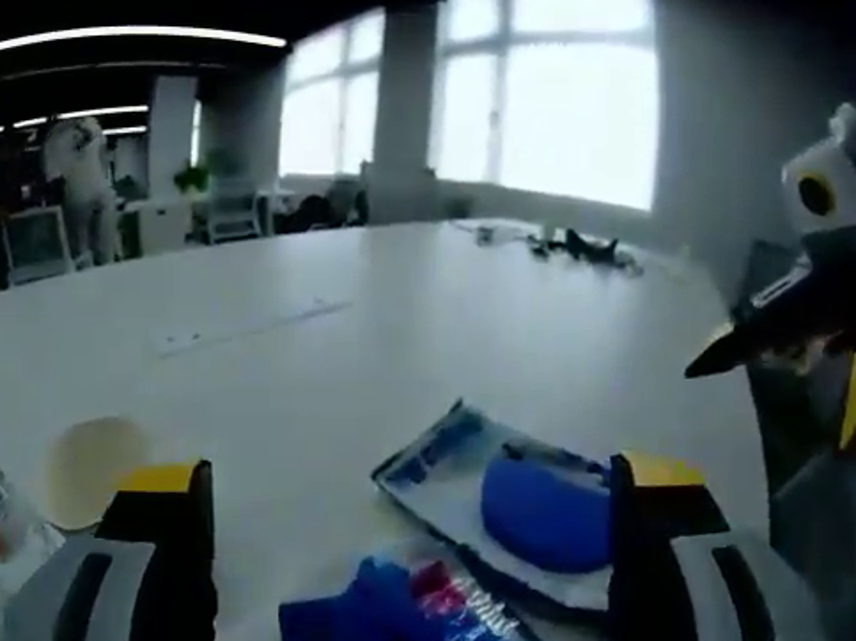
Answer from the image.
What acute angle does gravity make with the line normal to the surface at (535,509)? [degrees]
3°
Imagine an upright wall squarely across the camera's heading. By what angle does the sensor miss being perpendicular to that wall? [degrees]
68°
